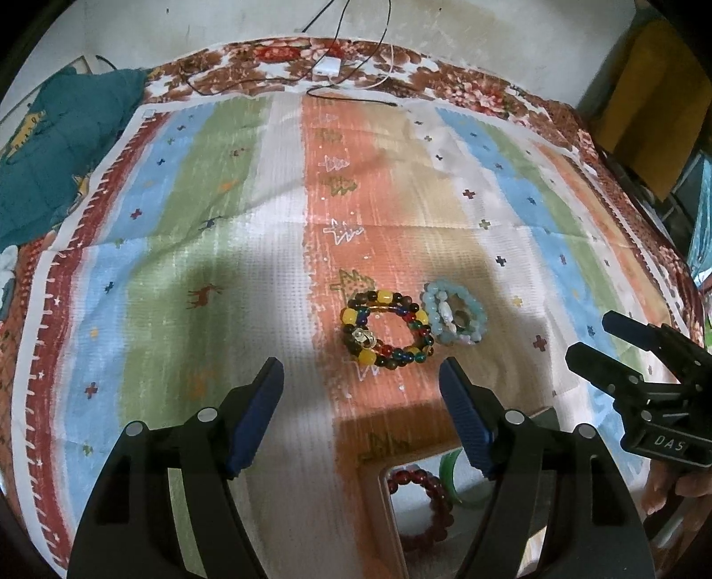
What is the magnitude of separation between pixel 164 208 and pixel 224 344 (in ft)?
0.680

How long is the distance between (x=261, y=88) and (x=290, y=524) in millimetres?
731

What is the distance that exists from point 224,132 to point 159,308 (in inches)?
12.70

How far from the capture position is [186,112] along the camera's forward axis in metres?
0.390

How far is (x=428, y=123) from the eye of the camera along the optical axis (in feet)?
1.565

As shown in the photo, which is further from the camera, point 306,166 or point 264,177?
point 306,166

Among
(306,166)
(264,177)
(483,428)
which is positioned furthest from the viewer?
(306,166)

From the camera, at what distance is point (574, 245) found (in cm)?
37.4

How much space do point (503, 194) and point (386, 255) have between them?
0.257 metres

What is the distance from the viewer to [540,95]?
0.746 metres

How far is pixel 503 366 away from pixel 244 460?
24.6 centimetres

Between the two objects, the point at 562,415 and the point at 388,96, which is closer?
the point at 562,415

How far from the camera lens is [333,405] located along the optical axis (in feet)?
0.642

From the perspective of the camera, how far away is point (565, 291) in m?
0.309

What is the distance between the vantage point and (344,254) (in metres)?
0.273

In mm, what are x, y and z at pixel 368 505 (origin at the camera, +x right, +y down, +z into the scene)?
(5, 152, 155)

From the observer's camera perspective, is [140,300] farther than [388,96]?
No

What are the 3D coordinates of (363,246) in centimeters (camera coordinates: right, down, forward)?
(0.3, -5.0, 28.1)

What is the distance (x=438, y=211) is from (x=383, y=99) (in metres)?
0.372

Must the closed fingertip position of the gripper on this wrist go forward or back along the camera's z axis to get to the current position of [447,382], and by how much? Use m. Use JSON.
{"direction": "back", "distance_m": 0.026}

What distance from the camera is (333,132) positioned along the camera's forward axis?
38.7cm

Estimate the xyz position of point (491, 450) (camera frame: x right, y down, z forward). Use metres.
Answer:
(0.038, 0.046, 0.064)

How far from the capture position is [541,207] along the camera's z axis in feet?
1.289

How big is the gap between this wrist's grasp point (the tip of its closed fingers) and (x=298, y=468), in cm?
10.7

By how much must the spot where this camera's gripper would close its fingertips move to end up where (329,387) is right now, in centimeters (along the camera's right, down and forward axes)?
(-2.4, 3.7, 7.3)

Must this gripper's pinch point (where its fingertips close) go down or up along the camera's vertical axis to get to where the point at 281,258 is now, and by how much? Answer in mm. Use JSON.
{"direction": "up", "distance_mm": 70}

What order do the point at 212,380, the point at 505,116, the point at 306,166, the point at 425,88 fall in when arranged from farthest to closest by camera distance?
the point at 505,116, the point at 425,88, the point at 306,166, the point at 212,380
